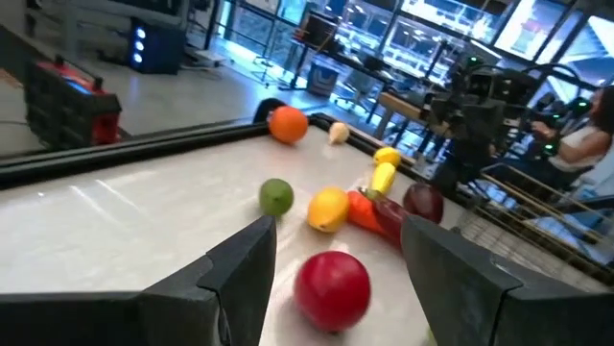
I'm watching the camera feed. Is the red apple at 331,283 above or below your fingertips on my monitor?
below
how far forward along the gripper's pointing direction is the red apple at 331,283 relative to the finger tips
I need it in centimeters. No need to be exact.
12cm
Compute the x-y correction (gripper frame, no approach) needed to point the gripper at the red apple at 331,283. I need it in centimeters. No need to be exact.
1cm to the right, then 12cm down
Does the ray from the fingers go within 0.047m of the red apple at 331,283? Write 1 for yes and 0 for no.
0
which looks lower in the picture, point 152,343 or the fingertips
point 152,343
